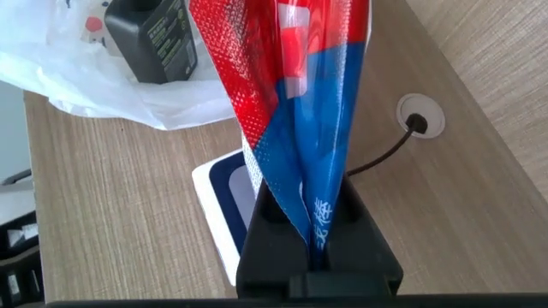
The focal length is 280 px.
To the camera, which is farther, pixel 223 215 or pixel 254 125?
pixel 223 215

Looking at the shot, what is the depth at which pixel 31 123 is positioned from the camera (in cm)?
26.6

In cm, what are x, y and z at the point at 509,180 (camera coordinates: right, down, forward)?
(26.0, 3.4, 30.7)

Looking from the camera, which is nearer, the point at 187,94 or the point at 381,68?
the point at 187,94

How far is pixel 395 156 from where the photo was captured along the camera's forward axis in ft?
1.00

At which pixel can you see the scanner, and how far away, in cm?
(224, 205), 22.7 cm

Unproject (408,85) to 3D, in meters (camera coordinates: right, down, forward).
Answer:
(0.165, -0.081, 0.342)

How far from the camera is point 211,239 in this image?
24.8cm

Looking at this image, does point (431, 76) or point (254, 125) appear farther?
point (431, 76)

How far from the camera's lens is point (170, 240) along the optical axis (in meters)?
0.24

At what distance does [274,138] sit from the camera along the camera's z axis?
7.5cm

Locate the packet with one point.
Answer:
(291, 111)

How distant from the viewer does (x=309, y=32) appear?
7.2 cm

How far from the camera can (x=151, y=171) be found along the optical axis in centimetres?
26.3

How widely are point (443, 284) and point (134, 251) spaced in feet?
0.93

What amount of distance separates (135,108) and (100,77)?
38mm

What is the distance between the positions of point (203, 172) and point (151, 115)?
0.202 feet

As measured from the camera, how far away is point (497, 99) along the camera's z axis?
0.964 ft

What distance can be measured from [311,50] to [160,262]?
23.0cm
